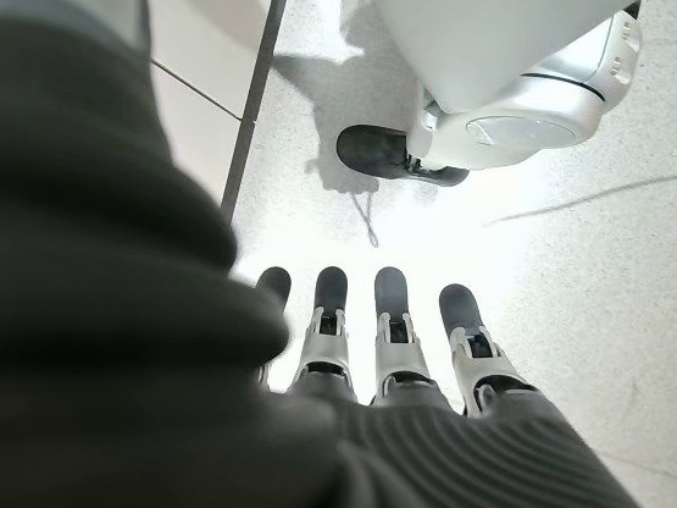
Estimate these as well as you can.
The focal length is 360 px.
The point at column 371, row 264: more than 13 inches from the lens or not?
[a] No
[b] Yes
b
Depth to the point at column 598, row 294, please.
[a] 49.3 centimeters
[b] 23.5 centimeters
a
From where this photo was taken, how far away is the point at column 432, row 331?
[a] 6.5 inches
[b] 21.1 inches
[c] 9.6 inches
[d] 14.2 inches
b
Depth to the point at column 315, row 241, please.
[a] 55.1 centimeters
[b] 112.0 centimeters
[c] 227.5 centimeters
a
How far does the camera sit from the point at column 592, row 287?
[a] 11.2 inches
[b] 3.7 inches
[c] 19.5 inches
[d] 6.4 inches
c
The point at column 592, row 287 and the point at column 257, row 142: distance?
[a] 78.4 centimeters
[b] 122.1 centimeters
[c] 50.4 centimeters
c
